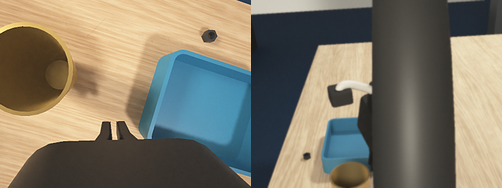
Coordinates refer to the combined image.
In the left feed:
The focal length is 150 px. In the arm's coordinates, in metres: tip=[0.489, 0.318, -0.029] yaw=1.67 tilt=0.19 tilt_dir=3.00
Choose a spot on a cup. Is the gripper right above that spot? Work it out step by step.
Cup: at (25, 68)
Spot straight below the gripper: (109, 116)
Gap right in the image ≈ -0.091 m
Gap up in the image ≈ 0.064 m
Image right, in the arm's axes = (cos(yaw), sin(yaw)) = (cos(1.67), sin(1.67)) = (-0.099, 0.995)
Image up, in the arm's axes = (-sin(yaw), cos(yaw)) = (-0.995, -0.099)
Move = gap right × image right + gap up × image up = -0.091 × (-0.099, 0.995) + 0.064 × (-0.995, -0.099) = (-0.055, -0.097) m
New position = tip + move = (0.489, 0.318) + (-0.055, -0.097) = (0.434, 0.221) m
Distance to move = √((-0.055)² + (-0.097)²) = 0.112 m
Lined up (within 0.02 m)? 0.112 ≥ 0.02, so no
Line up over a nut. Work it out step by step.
Nut: at (212, 35)
Spot straight below the gripper: (109, 116)
Gap right in the image ≈ 0.152 m
Gap up in the image ≈ 0.115 m
Image right, in the arm's axes = (cos(yaw), sin(yaw)) = (cos(1.67), sin(1.67)) = (-0.099, 0.995)
Image up, in the arm's axes = (-sin(yaw), cos(yaw)) = (-0.995, -0.099)
Move = gap right × image right + gap up × image up = 0.152 × (-0.099, 0.995) + 0.115 × (-0.995, -0.099) = (-0.129, 0.140) m
New position = tip + move = (0.489, 0.318) + (-0.129, 0.140) = (0.360, 0.458) m
Distance to move = √((-0.129)² + 0.140²) = 0.190 m
Lined up already (within 0.02 m)? 0.190 ≥ 0.02, so no
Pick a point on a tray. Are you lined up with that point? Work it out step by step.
Tray: at (216, 110)
Spot straight below the gripper: (109, 116)
Gap right in the image ≈ 0.158 m
Gap up in the image ≈ 0.004 m
Image right, in the arm's axes = (cos(yaw), sin(yaw)) = (cos(1.67), sin(1.67)) = (-0.099, 0.995)
Image up, in the arm's axes = (-sin(yaw), cos(yaw)) = (-0.995, -0.099)
Move = gap right × image right + gap up × image up = 0.158 × (-0.099, 0.995) + 0.004 × (-0.995, -0.099) = (-0.020, 0.157) m
New position = tip + move = (0.489, 0.318) + (-0.020, 0.157) = (0.469, 0.475) m
Distance to move = √((-0.020)² + 0.157²) = 0.158 m
Lined up (within 0.02 m)? 0.158 ≥ 0.02, so no
